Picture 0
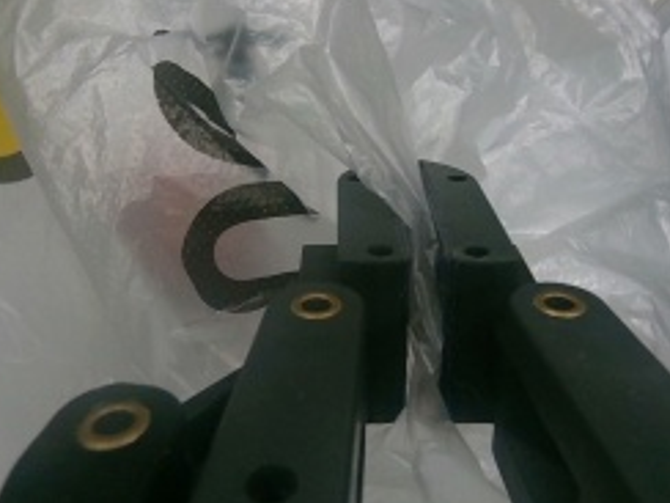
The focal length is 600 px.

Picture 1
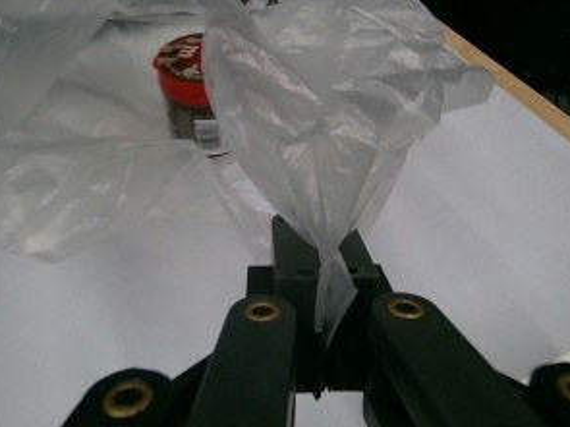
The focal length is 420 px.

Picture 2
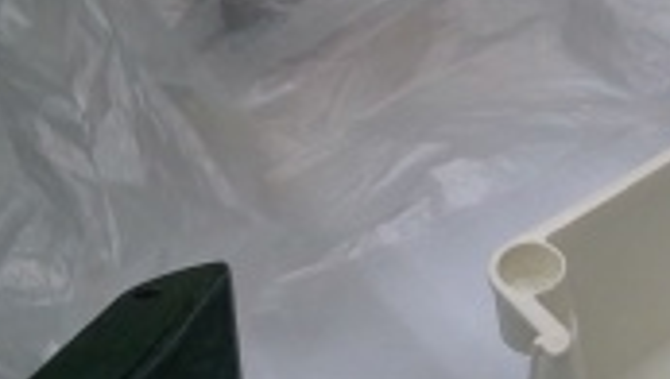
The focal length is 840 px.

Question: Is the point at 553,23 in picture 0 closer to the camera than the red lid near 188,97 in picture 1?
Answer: yes

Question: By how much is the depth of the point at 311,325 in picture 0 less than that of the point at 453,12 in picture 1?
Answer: 130.1 centimeters

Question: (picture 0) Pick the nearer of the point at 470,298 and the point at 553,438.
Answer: the point at 553,438

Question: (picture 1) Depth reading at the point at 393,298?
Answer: 7.5 centimeters

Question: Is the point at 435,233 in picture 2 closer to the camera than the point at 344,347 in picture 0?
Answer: no

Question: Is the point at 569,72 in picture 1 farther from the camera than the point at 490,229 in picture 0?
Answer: yes

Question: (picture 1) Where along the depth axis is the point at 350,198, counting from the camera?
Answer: 9.4 centimeters

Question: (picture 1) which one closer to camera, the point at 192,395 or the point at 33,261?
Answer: the point at 192,395

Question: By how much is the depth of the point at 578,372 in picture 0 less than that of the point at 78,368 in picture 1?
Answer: 17.4 centimeters

